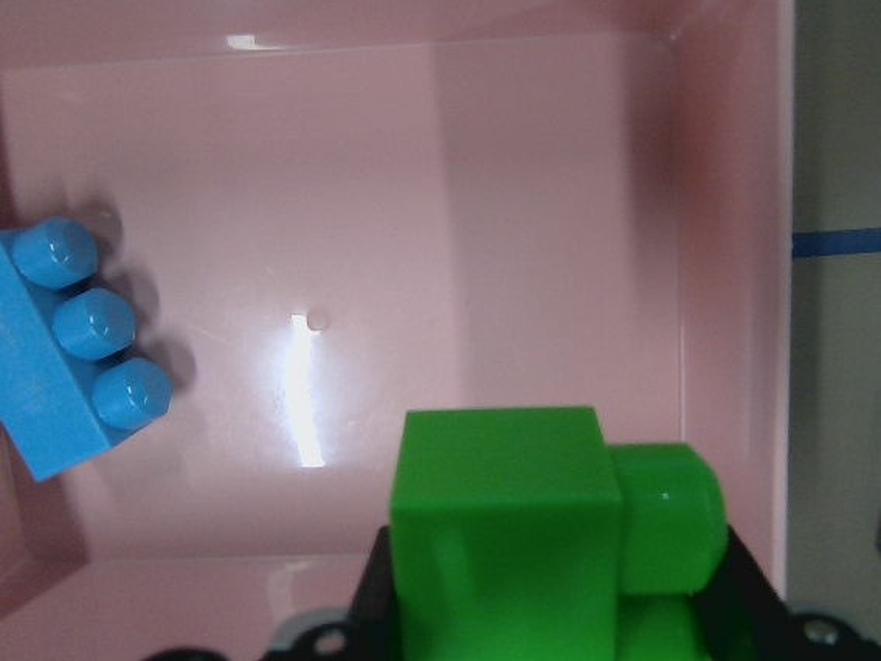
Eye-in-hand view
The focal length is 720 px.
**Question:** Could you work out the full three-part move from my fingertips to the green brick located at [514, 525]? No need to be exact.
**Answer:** 1 centimetre to the left, 3 centimetres up, 4 centimetres back

